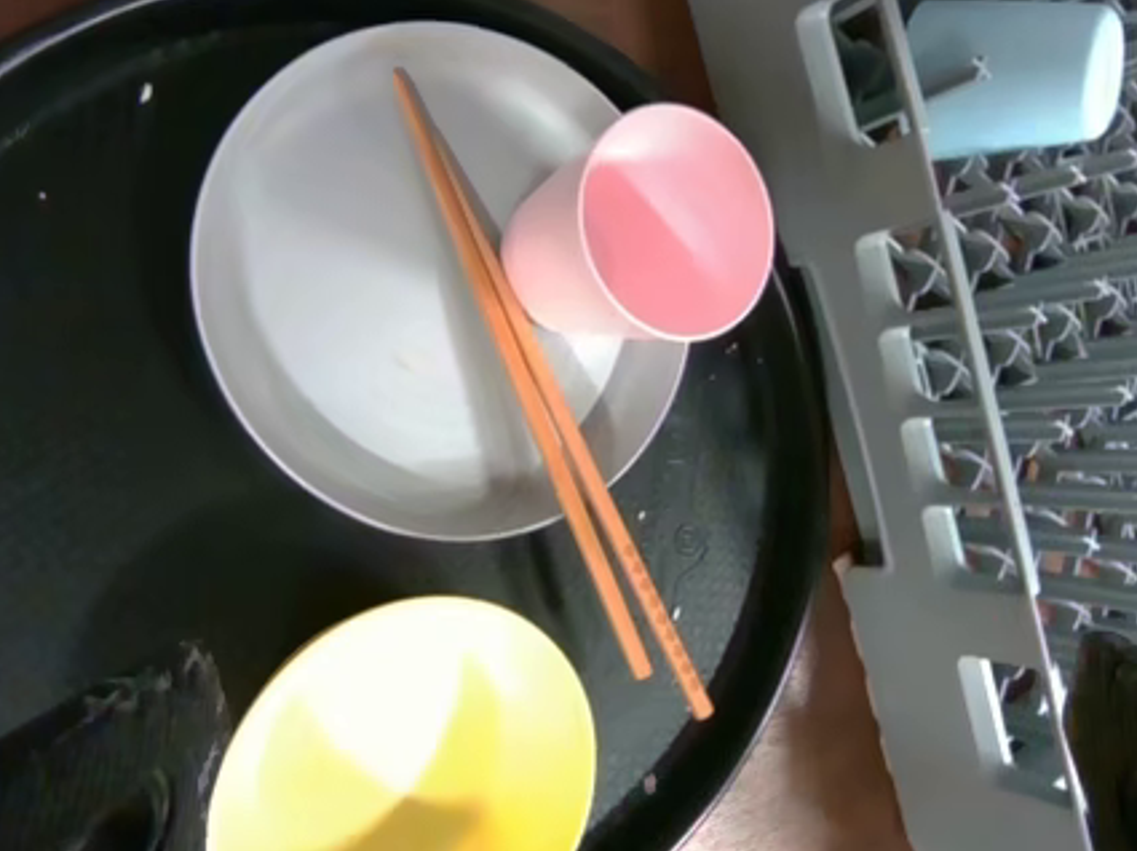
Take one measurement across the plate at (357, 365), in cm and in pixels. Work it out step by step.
True size: about 17.7 cm
Edges: (354, 515), (427, 23)
Apparent size = sqrt((427 - 354)^2 + (515 - 23)^2) = 497 px
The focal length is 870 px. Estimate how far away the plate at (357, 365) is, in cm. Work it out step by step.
Depth = focal length * true size / apparent size = 870 * 17.7 / 497 = 31.0 cm
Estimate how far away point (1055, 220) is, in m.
0.505
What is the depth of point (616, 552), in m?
0.329
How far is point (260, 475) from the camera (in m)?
0.292
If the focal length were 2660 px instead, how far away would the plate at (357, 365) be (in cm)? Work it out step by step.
Depth = focal length * true size / apparent size = 2660 * 17.7 / 497 = 94.7 cm
